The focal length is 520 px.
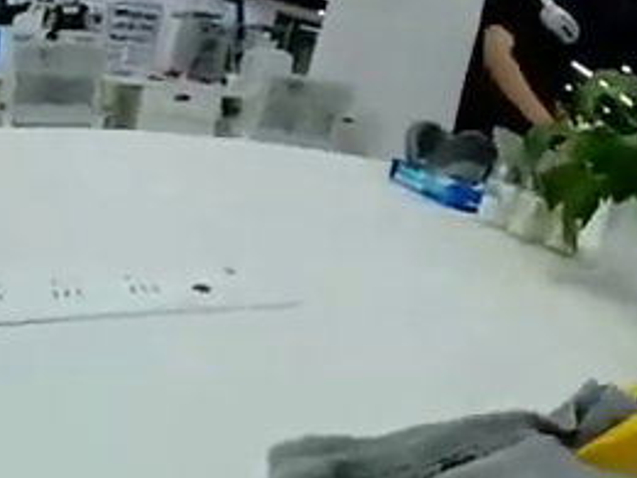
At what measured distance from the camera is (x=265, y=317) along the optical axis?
275mm

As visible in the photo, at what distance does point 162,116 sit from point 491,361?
235.6 cm

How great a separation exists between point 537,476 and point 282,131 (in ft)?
8.598

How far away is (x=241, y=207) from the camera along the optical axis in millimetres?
479

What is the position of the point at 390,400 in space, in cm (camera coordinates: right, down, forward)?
(3.2, 7.2, 22.3)

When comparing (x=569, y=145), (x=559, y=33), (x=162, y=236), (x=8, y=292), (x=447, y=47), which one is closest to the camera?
(x=8, y=292)

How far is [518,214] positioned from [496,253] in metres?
0.132

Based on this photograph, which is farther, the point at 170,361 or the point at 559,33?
the point at 559,33

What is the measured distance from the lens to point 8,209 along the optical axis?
357 millimetres

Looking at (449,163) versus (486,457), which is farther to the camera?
(449,163)

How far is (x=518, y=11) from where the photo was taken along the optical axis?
4.366 ft

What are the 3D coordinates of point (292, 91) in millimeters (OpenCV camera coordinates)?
(-146, -769, 2640)

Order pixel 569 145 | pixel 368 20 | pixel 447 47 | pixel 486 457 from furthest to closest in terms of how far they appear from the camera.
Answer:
pixel 368 20 → pixel 447 47 → pixel 569 145 → pixel 486 457

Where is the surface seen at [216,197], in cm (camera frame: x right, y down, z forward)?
(-9.8, -4.2, 49.6)

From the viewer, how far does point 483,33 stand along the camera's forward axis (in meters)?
1.407

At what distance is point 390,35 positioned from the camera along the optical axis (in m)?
3.129

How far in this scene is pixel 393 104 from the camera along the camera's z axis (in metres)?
3.051

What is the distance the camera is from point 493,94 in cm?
140.0

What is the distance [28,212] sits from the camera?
0.358 metres

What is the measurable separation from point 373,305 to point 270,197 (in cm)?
24.5

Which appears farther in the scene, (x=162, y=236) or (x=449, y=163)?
(x=449, y=163)

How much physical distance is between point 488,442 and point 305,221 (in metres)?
0.349

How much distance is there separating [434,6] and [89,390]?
3.207 meters
